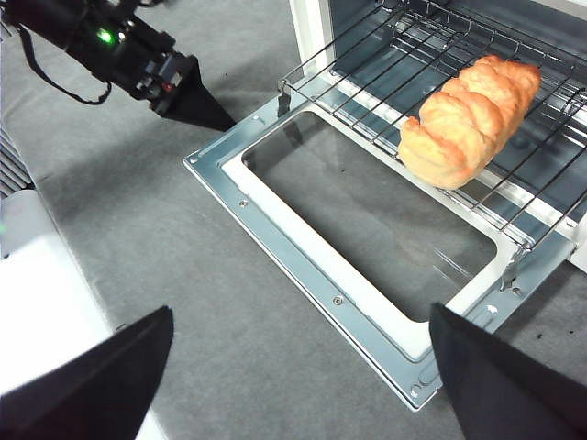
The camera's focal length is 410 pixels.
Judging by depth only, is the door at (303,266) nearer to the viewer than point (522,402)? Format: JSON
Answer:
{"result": false}
